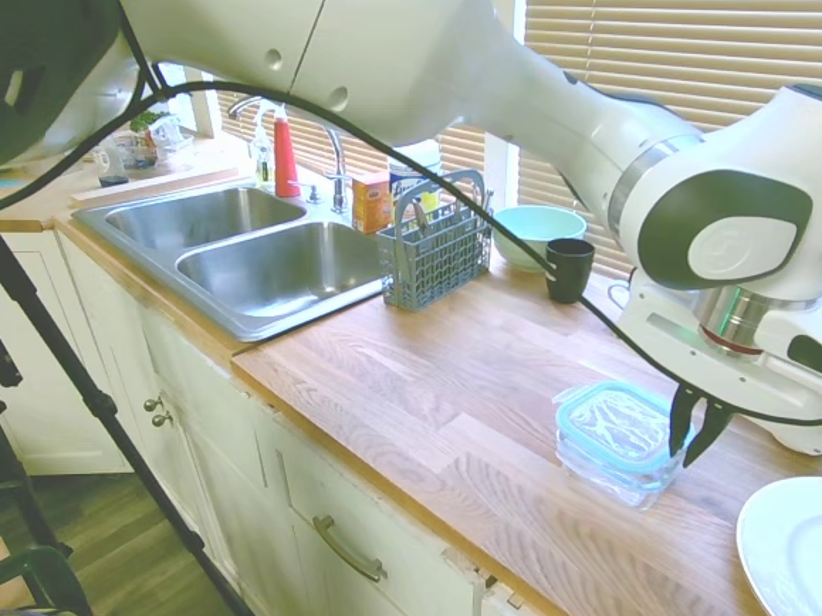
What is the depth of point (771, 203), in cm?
32.0
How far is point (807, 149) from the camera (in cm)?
32.9
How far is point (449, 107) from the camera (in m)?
0.277
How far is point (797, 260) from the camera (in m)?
0.372
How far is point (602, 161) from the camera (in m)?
0.392
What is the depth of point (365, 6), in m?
0.224
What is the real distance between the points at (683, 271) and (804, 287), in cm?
10.7
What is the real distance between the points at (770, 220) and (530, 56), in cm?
18.3
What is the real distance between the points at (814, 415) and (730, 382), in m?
0.063
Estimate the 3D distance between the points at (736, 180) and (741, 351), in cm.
16.7
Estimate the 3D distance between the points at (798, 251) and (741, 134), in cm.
8.4
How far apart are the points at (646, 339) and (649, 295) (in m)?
0.044
